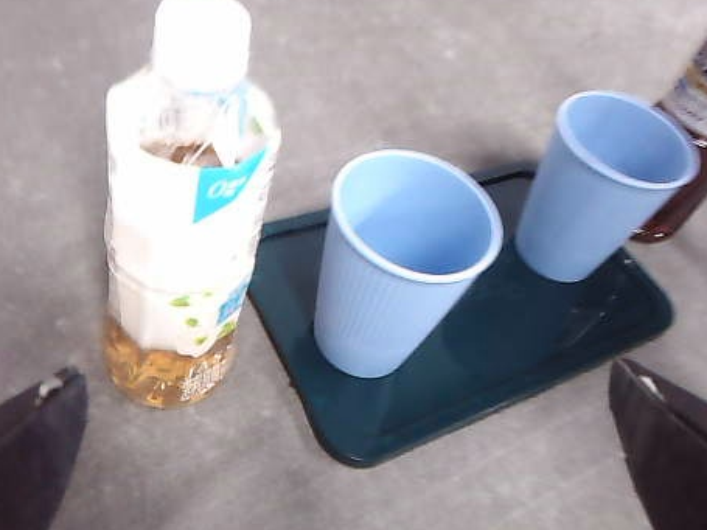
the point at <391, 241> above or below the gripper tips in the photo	above
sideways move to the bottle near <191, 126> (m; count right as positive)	-0.056
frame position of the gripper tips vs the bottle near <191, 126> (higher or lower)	lower
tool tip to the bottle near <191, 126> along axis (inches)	5.4
